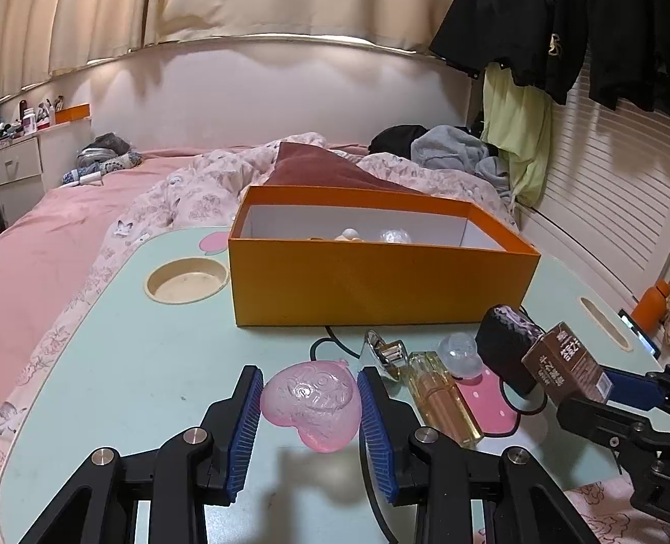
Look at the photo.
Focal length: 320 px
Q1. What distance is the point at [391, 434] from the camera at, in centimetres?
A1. 7.7 centimetres from the camera.

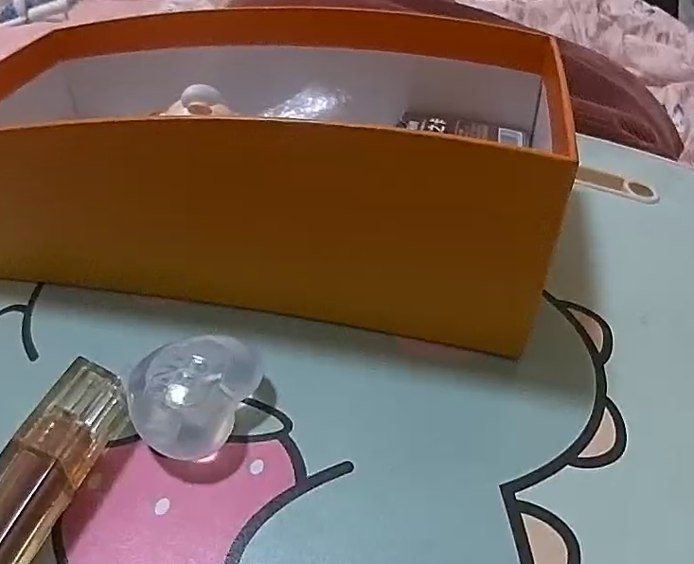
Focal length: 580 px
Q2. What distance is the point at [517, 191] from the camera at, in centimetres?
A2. 13.3 centimetres from the camera.

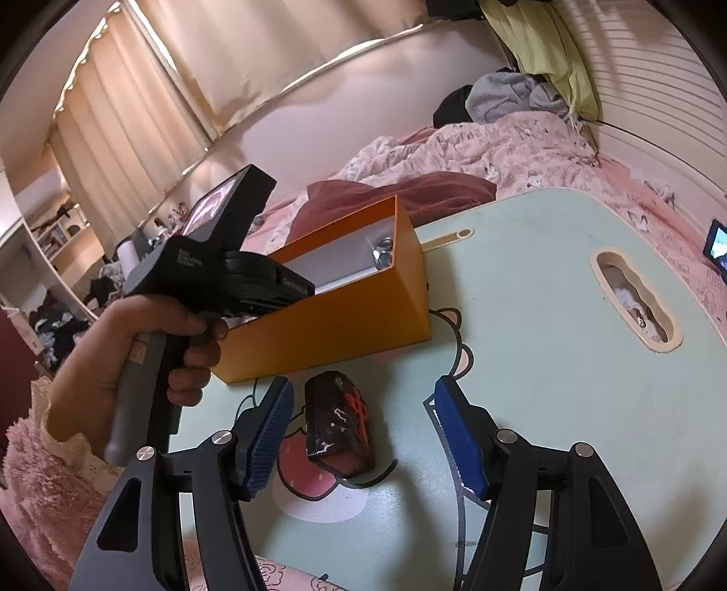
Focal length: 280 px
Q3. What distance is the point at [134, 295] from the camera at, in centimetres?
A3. 11.8 centimetres from the camera.

